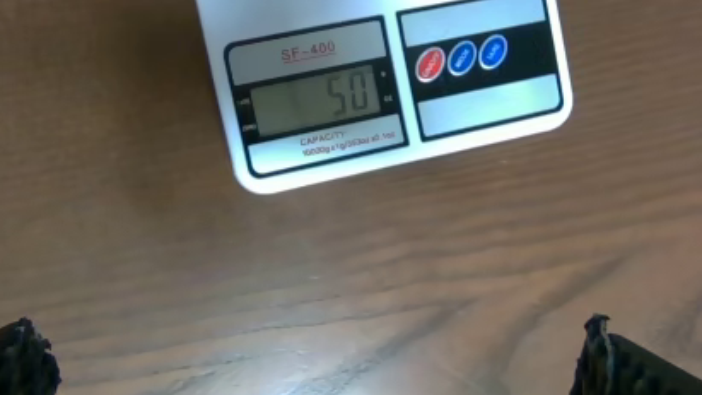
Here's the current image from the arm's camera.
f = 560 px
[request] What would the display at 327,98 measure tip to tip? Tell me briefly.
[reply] close to 5 cm
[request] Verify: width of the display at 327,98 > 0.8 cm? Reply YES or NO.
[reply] YES
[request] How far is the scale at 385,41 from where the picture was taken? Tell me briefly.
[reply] 23 cm, roughly.
